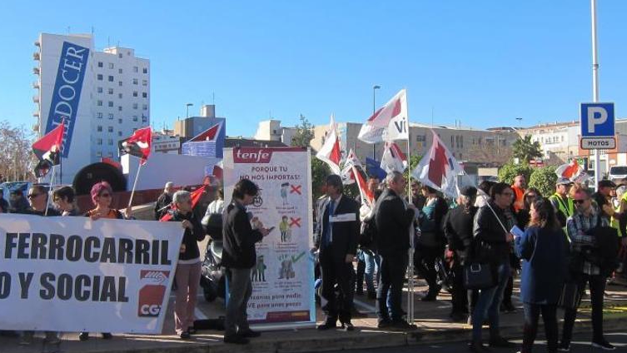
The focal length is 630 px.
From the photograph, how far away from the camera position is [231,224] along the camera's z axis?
6900 millimetres

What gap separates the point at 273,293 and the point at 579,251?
11.8 ft

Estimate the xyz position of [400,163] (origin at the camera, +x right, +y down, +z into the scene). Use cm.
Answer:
(184, -27, 1327)

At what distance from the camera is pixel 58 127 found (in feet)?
30.7

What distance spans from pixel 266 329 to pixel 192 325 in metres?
0.88

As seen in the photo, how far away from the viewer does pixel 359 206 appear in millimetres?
7735

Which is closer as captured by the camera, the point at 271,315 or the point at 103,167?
the point at 271,315

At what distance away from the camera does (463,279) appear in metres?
7.48

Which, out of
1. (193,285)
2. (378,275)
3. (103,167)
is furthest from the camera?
(103,167)

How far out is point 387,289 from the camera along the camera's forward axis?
7.74 metres

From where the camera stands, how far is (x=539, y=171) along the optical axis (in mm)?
26379

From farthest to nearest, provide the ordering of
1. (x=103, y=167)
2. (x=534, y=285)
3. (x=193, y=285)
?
(x=103, y=167)
(x=193, y=285)
(x=534, y=285)

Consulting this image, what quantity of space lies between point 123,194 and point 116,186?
3.65 feet

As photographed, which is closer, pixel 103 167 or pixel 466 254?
pixel 466 254

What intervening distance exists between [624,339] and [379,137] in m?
4.53

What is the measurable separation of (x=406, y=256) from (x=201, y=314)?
9.94 feet

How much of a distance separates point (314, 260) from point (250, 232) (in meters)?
1.98

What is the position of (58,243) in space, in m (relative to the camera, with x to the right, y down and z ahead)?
(-2.80, 0.74, 6.95)

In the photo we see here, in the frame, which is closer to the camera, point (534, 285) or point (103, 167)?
point (534, 285)

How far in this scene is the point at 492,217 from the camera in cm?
679

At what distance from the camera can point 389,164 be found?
13307 mm

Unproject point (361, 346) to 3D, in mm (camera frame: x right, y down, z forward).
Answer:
(567, 1996, 7328)

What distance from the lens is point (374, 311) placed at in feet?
29.3
